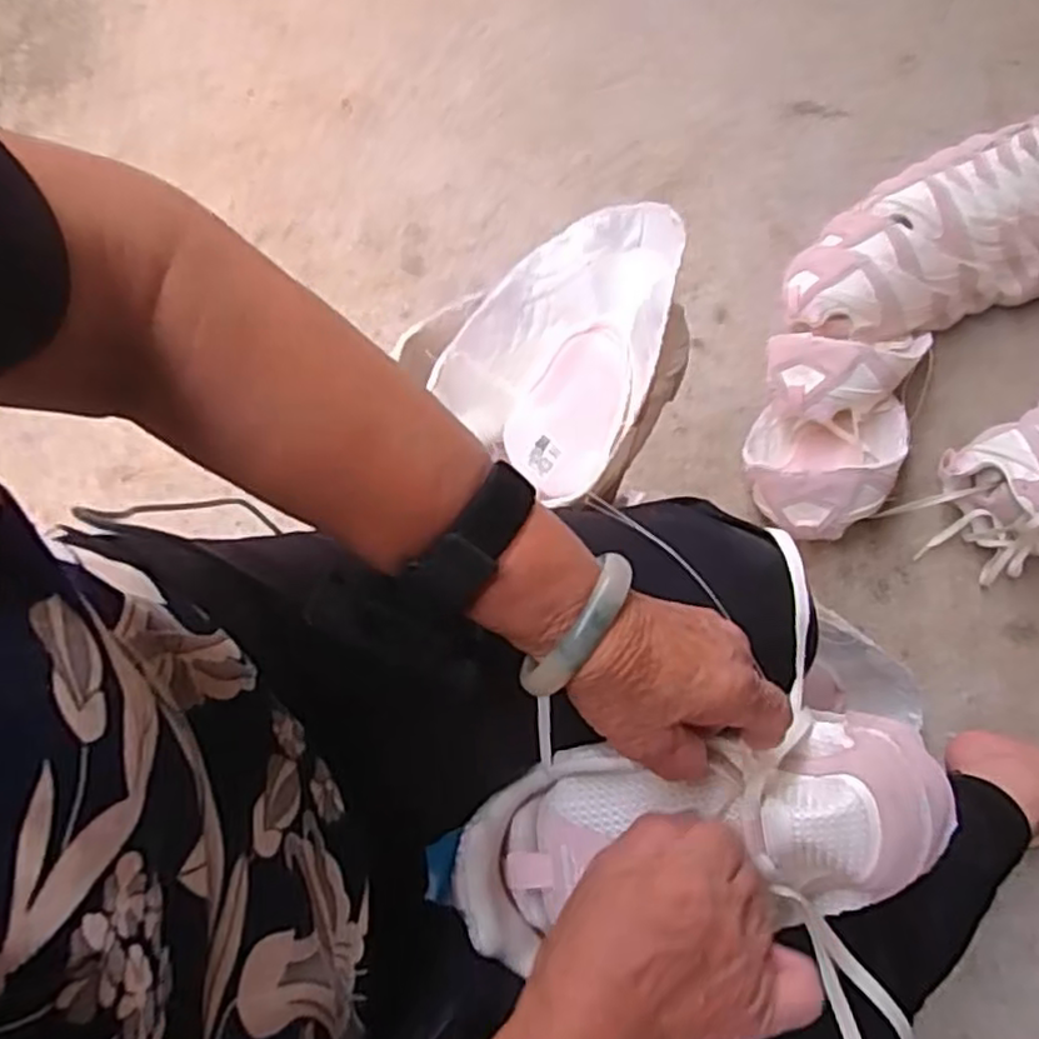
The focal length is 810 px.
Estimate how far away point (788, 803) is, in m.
0.362
